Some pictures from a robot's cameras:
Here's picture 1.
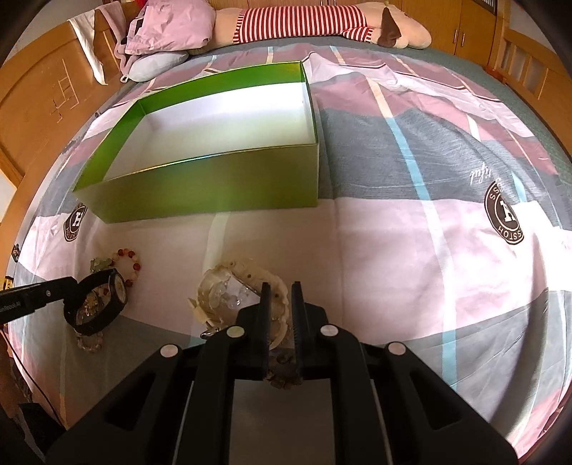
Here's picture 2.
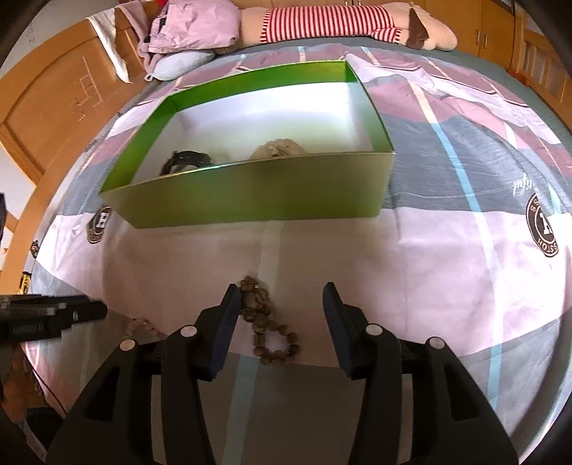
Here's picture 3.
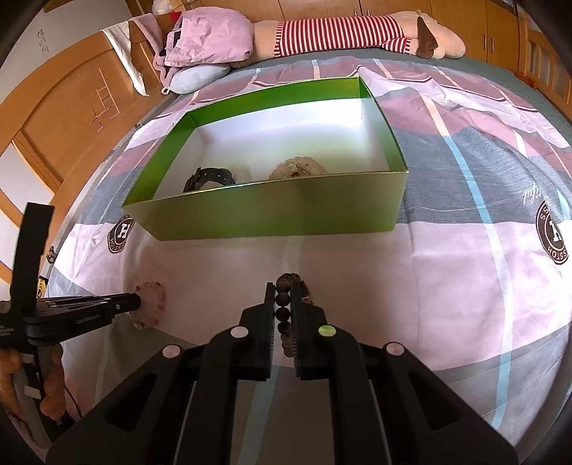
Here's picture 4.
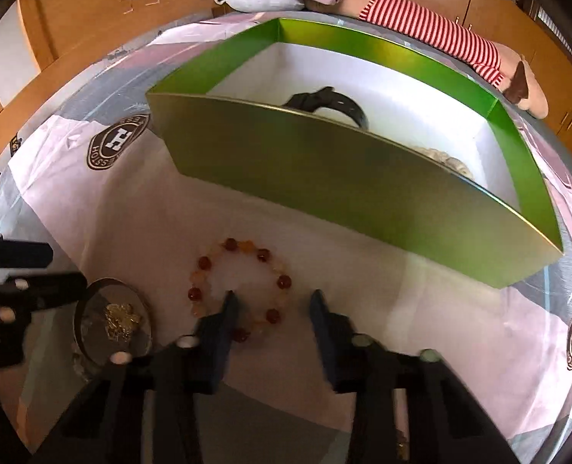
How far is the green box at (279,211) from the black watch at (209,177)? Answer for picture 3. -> 76 mm
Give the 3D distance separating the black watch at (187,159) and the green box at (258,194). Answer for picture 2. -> 75 mm
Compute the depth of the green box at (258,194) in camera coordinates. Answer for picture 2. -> 166 mm
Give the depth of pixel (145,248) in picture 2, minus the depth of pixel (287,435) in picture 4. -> 123 mm
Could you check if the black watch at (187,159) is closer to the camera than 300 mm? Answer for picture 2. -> yes
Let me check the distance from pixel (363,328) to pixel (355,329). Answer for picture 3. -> 6 mm
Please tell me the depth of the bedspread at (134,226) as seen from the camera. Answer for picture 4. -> 139 mm
